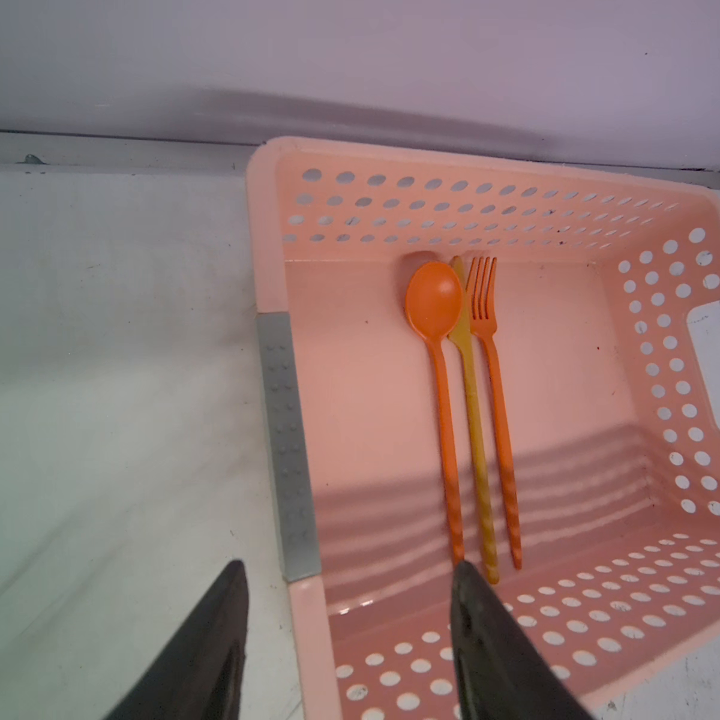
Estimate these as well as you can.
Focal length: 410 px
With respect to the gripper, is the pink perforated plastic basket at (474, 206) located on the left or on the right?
right
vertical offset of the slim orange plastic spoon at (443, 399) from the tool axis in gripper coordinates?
down 4.2 cm
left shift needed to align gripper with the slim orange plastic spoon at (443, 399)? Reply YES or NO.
NO
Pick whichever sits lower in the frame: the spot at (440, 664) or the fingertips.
the spot at (440, 664)
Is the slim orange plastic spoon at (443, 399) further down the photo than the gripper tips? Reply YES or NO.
NO
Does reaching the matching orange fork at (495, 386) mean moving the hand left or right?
right
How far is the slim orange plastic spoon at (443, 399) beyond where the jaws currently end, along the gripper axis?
14.1 cm
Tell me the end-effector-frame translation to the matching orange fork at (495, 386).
right 9.1 cm / down 4.3 cm / forward 15.7 cm
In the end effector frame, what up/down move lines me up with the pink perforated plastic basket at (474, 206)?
up 5.7 cm
